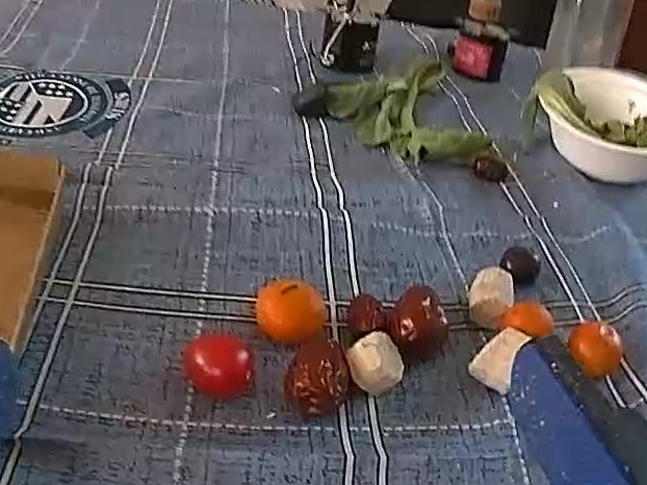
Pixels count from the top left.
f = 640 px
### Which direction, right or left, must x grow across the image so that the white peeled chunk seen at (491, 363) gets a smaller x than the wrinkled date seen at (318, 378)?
left

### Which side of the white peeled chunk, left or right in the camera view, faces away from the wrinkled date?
right

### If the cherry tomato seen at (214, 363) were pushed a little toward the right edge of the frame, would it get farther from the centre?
no

